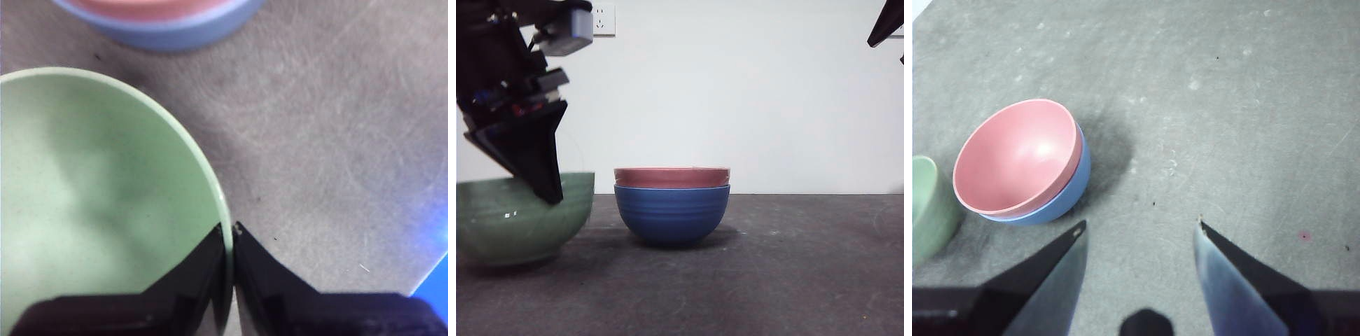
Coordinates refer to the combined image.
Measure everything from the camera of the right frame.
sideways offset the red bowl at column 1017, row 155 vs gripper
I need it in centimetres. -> 16.2 cm left to line up with the red bowl at column 1017, row 155.
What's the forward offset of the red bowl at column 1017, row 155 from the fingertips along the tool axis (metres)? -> Roughly 0.278 m.
